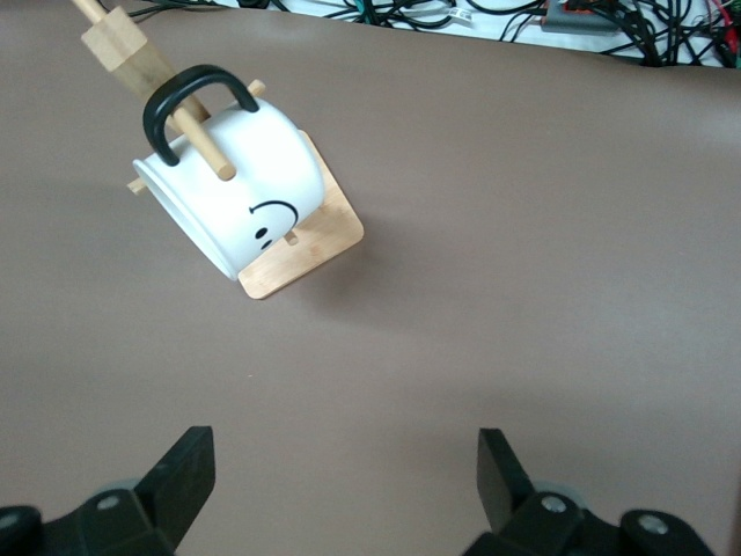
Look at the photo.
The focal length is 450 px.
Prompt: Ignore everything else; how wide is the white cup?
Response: 107 millimetres or so.

